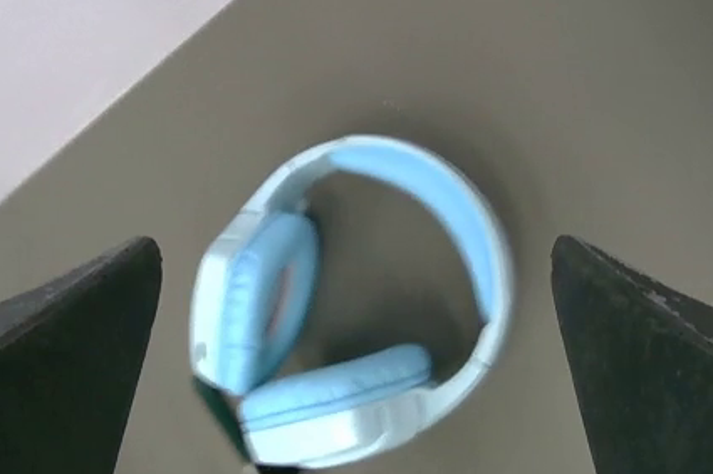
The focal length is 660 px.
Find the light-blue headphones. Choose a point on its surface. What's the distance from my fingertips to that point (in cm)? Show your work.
Where the fingertips would meet: at (354, 249), depth ≈ 14.9 cm
Light-blue headphones: at (334, 414), depth ≈ 35.1 cm
Ahead = object depth − fingertip depth = 35.1 − 14.9 = 20.2 cm
Right of the fingertips ≈ -1.6 cm
Down from the fingertips ≈ 11.7 cm
Distance = √(ahead² + right² + down²) = √(20.2² + (-1.6)² + 11.7²) = 23.4 cm
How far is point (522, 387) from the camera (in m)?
0.399
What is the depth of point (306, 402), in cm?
36.2
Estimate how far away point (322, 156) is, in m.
0.426
